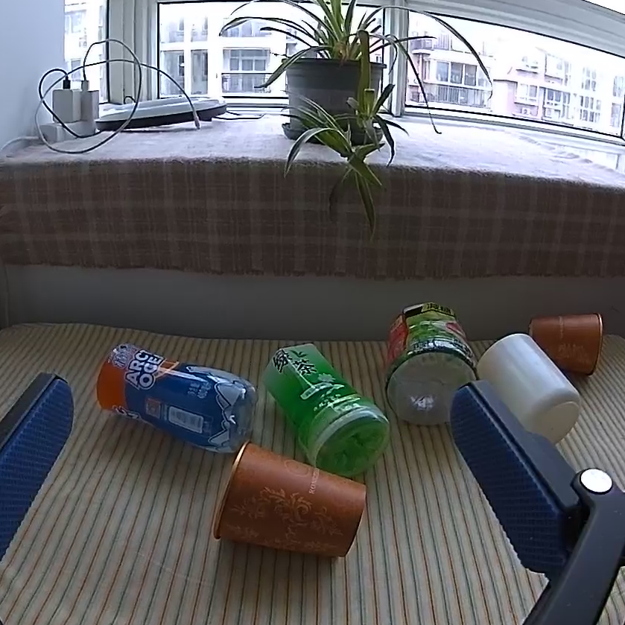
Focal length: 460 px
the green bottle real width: 2 in
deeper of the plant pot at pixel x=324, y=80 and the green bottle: the plant pot
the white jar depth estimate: 14 in
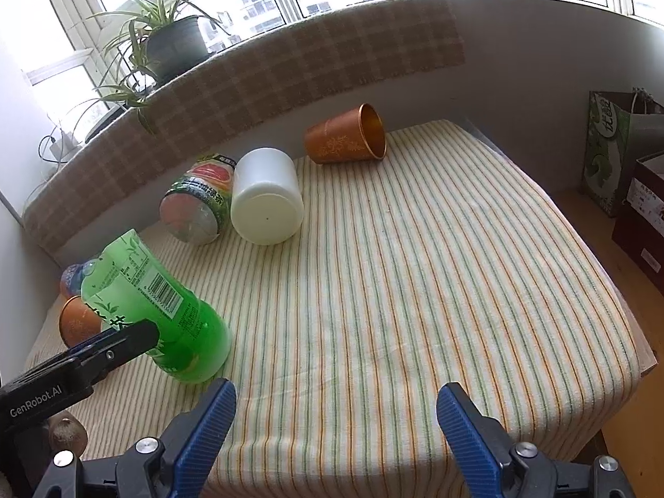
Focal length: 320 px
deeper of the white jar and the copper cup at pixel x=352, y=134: the copper cup
